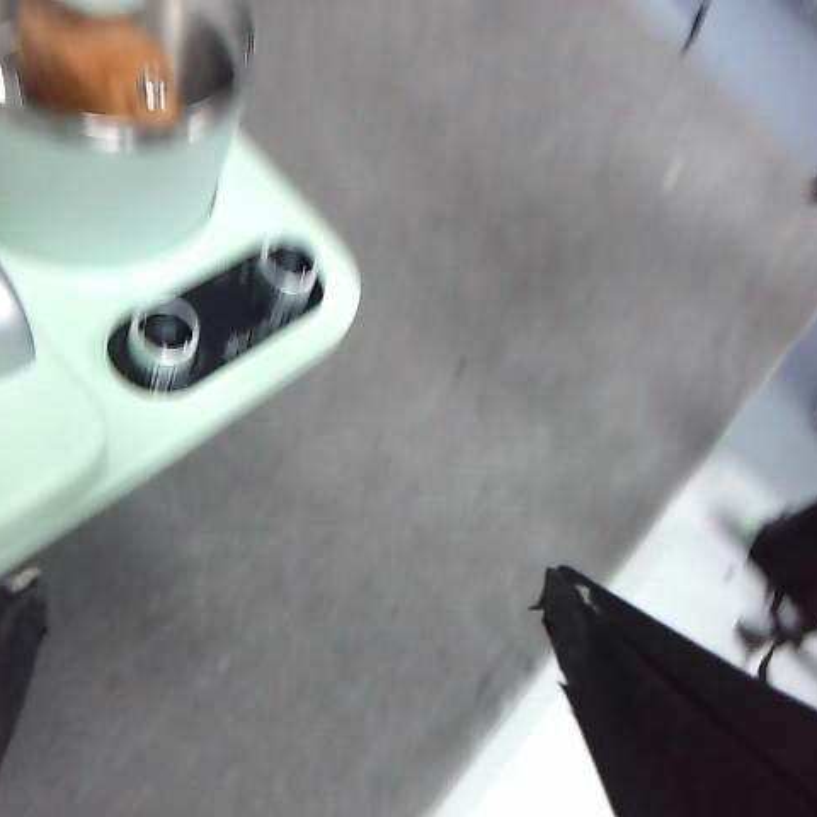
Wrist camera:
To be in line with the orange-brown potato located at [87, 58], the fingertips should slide 9.4cm left.
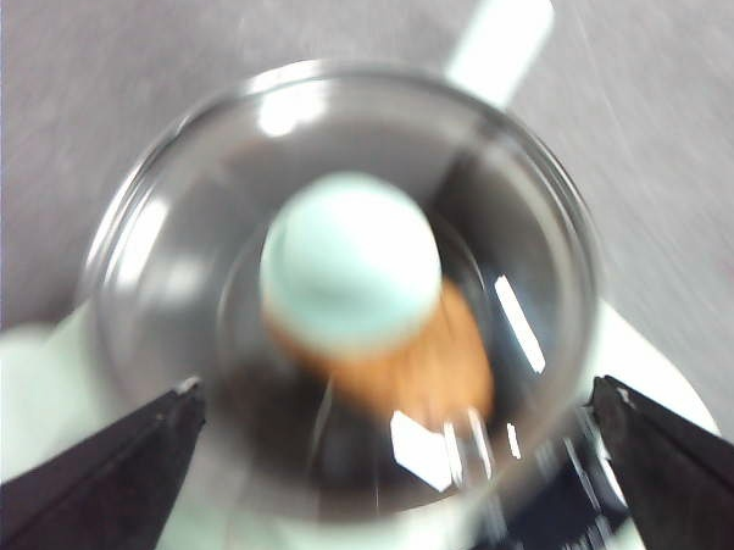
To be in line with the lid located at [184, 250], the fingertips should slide 7.5cm left.
